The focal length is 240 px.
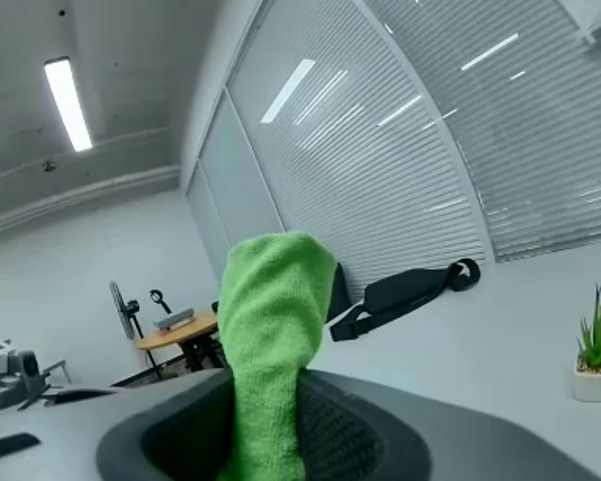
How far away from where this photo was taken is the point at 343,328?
0.612m

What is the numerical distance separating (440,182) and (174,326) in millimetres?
1924

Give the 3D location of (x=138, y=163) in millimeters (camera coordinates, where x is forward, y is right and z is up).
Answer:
(2935, -2361, 1183)

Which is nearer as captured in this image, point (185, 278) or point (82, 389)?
point (82, 389)

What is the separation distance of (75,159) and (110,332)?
2.474 m

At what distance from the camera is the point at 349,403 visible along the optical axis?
7.0 cm

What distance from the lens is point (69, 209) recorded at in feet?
8.049

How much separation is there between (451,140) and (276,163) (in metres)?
0.995

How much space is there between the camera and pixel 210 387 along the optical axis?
7.9cm

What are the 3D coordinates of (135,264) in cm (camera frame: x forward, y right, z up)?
(282.1, -231.1, -31.3)

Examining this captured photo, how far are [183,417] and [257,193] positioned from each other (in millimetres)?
1715

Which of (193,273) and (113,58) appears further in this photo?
(193,273)

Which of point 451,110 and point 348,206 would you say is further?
point 348,206

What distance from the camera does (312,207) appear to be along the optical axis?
4.299 ft

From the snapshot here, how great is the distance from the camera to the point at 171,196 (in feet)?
10.770

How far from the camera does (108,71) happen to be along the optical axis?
1783 millimetres

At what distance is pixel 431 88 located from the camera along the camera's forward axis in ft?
2.258

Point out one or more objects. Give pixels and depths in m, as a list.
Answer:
- green cloth [263,392]: 0.088 m
